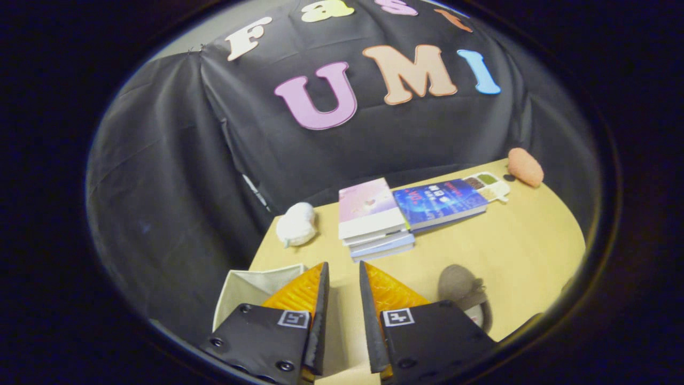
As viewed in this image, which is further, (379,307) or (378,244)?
(378,244)

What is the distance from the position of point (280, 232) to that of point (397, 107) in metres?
0.701

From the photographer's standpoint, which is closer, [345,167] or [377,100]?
[377,100]

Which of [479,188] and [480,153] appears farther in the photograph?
[480,153]

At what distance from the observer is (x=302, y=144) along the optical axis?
2.413 feet

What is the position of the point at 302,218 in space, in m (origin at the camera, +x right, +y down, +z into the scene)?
(-0.144, 0.070, 0.551)

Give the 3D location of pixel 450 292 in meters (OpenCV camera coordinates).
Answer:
(0.195, 0.201, 0.243)

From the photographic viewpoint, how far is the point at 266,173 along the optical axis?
31.82 inches

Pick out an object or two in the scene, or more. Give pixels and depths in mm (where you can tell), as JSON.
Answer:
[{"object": "brown-grey shoe", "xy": [464, 291], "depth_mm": 222}, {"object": "orange plush", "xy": [525, 167]}, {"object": "blue book", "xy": [441, 203], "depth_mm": 459}, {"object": "cream fabric storage box", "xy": [243, 291], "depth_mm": 293}, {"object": "small divided tray", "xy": [489, 184], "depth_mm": 499}, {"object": "white plush toy", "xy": [296, 224], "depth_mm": 528}]

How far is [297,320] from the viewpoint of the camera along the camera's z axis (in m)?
0.060

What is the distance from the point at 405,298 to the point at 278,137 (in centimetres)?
81.6

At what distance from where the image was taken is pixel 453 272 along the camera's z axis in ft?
0.911

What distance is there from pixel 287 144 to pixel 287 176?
0.609 feet

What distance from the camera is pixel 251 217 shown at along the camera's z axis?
30.67 inches

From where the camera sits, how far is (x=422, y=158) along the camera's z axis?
750 millimetres

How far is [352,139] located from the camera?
723mm

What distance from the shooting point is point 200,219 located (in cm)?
48.7

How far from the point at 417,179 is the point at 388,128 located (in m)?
0.319
